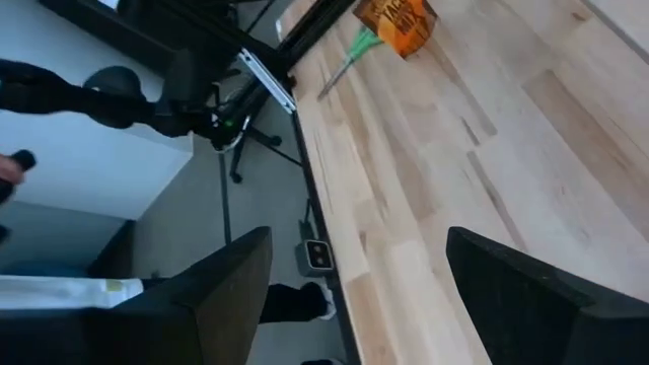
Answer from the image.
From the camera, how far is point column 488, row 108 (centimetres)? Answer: 38.1 centimetres
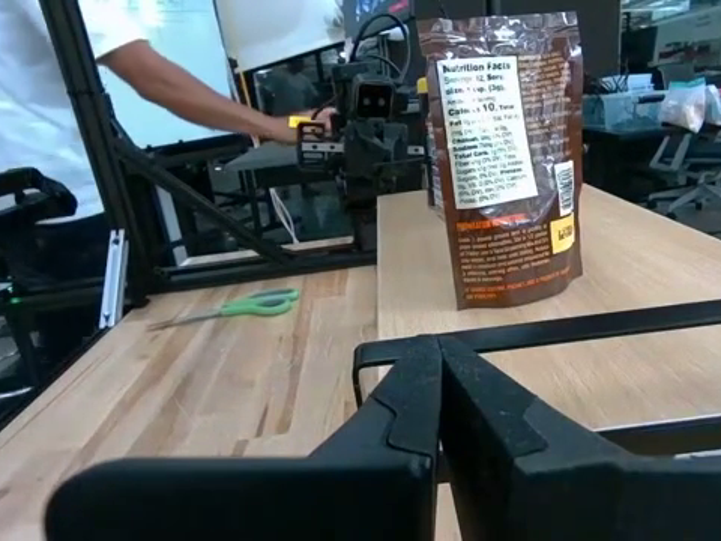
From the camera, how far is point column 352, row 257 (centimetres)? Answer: 77.0 centimetres
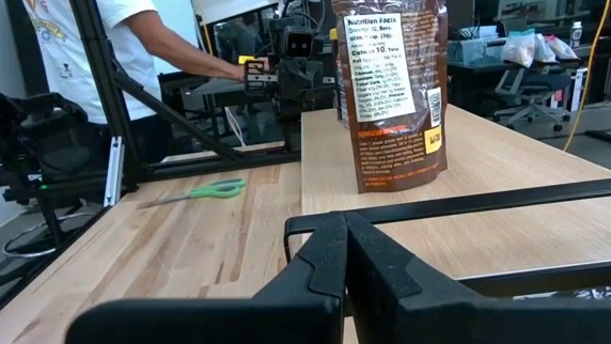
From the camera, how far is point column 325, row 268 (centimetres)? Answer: 6.8 centimetres
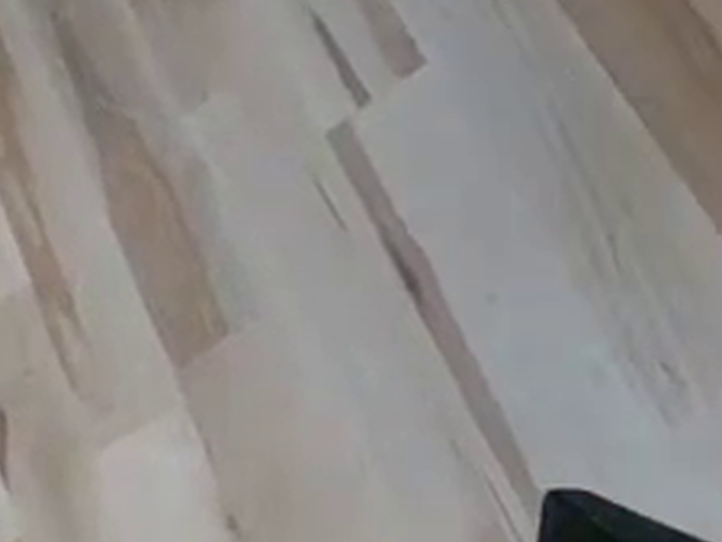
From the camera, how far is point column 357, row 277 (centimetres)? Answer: 36.3 centimetres
